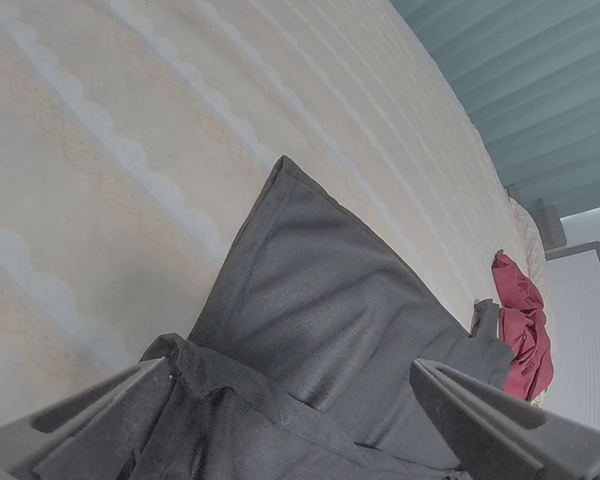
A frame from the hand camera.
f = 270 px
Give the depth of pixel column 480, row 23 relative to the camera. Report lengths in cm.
87.8 cm.
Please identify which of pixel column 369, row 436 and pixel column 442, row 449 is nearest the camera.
Pixel column 369, row 436.
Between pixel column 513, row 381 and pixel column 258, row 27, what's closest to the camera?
Pixel column 258, row 27.
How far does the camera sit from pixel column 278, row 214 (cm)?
17.5 cm.
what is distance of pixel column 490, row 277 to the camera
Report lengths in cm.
53.4 cm.
